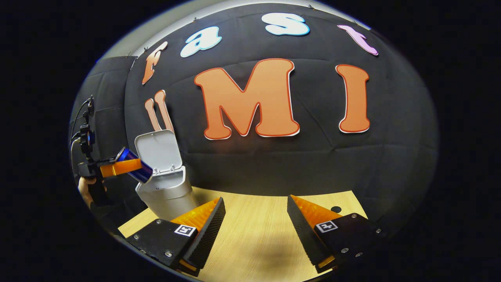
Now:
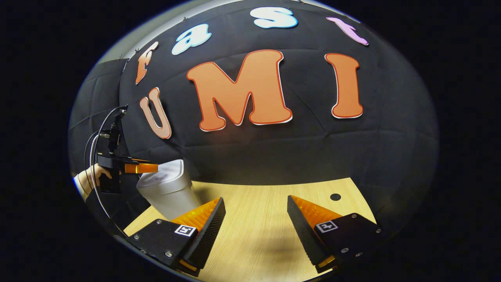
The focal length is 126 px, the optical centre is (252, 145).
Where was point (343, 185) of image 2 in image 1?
[344, 198]
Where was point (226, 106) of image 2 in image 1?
[232, 115]
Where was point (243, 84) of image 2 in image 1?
[252, 93]
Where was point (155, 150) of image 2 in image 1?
hidden
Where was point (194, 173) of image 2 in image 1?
[195, 180]
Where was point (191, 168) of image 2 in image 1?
[193, 175]
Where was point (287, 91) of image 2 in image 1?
[296, 103]
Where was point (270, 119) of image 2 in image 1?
[277, 132]
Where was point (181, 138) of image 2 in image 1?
[184, 144]
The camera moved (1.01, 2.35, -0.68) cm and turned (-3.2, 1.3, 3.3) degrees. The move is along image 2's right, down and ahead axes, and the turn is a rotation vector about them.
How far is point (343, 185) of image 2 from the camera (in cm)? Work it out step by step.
Same point in image 1: (344, 198)
Lens distortion: too large to triangulate
Estimated depth: about 56.2 cm
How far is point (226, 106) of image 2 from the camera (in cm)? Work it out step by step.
Same point in image 1: (232, 115)
Lens distortion: too large to triangulate
Estimated depth: about 49.1 cm
